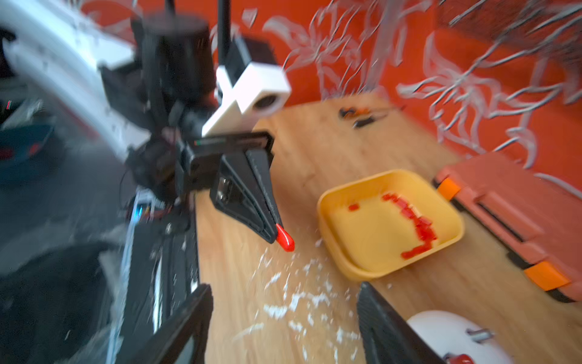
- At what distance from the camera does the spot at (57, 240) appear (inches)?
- 16.2 inches.
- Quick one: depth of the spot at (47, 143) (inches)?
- 20.5 inches.
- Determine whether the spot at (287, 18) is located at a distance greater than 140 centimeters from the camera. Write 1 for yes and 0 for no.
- 0
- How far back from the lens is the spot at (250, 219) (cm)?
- 18.8 centimeters.
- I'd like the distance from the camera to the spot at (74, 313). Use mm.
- 330 millimeters.
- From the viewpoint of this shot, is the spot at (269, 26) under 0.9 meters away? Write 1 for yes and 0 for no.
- 1
